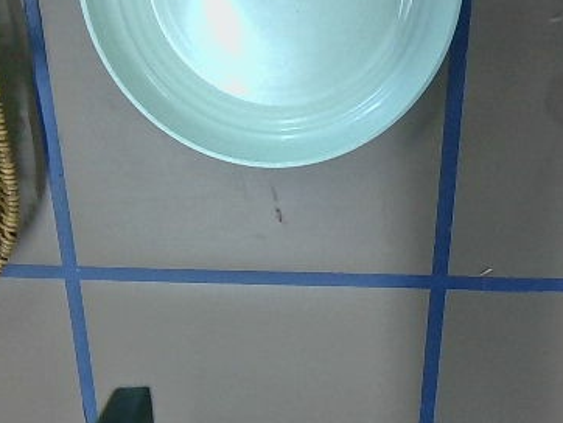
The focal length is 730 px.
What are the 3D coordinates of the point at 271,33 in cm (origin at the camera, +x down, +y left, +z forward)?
(-9.7, 0.5, 40.0)

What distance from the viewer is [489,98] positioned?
16.07 inches

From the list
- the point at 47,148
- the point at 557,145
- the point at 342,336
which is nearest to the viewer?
the point at 557,145

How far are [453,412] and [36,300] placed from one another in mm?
292

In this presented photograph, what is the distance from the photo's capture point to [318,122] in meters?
0.408

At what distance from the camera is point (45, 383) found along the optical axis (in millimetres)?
517

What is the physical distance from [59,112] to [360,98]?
17.7 centimetres

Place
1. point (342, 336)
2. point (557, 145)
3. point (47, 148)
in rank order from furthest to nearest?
1. point (342, 336)
2. point (47, 148)
3. point (557, 145)

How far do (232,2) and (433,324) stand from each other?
0.775ft

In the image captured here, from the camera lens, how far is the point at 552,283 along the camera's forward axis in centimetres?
44.9

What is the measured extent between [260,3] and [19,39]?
141 millimetres

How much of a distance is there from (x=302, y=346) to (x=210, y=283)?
2.93 inches

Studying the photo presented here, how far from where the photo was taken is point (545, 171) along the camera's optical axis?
422 millimetres

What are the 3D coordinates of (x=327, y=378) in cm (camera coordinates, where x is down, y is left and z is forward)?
(11.4, -3.1, 49.3)

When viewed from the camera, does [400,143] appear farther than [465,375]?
No

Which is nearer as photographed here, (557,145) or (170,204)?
(557,145)

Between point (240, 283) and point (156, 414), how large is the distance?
0.410 ft

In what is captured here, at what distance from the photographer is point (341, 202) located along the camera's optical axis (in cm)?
44.2

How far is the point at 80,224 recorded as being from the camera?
46.4 centimetres

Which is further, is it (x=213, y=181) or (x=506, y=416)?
(x=506, y=416)

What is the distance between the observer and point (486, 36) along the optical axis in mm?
395

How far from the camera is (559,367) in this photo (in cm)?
47.3

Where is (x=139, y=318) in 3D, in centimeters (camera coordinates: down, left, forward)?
(7.1, 9.4, 48.8)
